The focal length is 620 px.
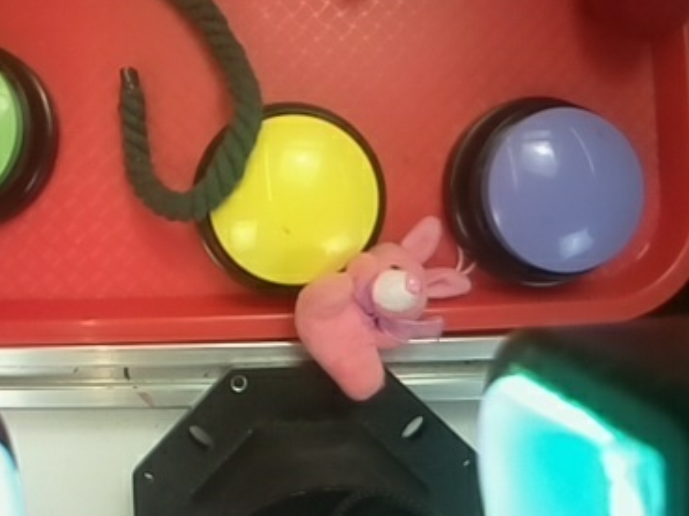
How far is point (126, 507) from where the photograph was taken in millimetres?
276

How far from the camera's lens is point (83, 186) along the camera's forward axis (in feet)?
0.877

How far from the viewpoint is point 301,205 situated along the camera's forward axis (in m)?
0.252

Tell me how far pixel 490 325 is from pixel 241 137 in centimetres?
14.5

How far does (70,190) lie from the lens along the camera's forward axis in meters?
0.266

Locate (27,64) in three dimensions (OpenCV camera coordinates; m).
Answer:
(-0.144, -0.088, 0.260)

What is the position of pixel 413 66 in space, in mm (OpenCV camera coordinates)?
(34, -90, 293)

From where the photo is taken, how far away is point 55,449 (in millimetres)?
269

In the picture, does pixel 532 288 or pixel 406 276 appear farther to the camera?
pixel 532 288

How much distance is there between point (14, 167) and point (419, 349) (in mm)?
197

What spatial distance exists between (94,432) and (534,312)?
8.22 inches

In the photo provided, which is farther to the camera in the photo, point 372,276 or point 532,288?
point 532,288

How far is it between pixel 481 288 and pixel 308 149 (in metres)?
0.108

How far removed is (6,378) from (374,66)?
0.222 m

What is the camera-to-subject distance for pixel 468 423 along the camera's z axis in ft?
0.988

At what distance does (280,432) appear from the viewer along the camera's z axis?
259 millimetres

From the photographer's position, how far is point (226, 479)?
0.245m

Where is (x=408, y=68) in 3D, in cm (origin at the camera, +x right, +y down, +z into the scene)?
(3.1, -8.9, 29.2)

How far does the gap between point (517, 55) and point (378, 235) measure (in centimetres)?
11.6

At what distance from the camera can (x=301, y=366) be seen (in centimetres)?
27.7

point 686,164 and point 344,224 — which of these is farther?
point 686,164
